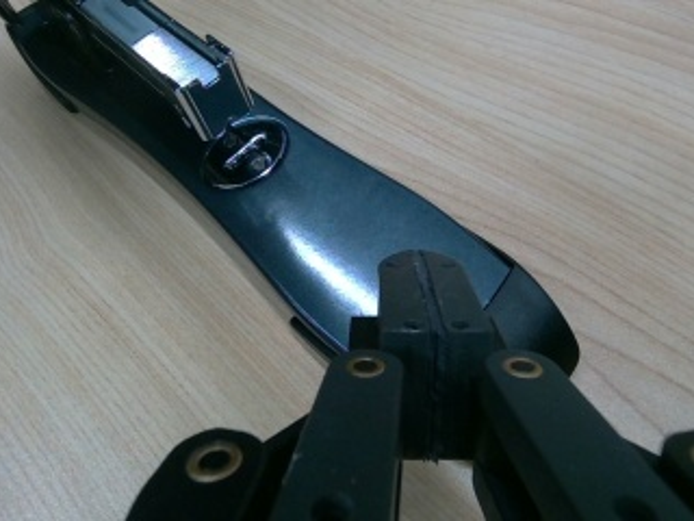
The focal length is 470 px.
### Compare point [599, 307] with point [397, 51]: which one is closer to the camera? Reply in plain English.
Of the two, point [599, 307] and point [397, 51], the one nearest the camera is point [599, 307].

### Does point [560, 420] appear closer to the camera than point [70, 367] in this picture? Yes or no?
yes

### In this picture, how far from the camera is point [200, 400], in centimeters? Reply in plain English.
Point [200, 400] sits 12.8cm from the camera.

### Can you tell how far point [204, 324] is from the camera, in centimeters? Reply in plain English.
The depth at point [204, 324] is 13.8cm.

### Camera distance of point [495, 222], in centimeters? Reply in plain English.
Measured from the camera, point [495, 222] is 13.9cm away.

### How far apart are point [200, 400] and point [560, 420] in real space, point to point, in centimeters? Reply in plain English.
As the crow flies, point [200, 400] to point [560, 420] is 9.8cm.

### Not the pixel distance, the real one: how far is point [70, 367] from point [599, 307], in centimeters? Reply in plain English.
The direct distance between point [70, 367] and point [599, 307] works out to 14.9cm.

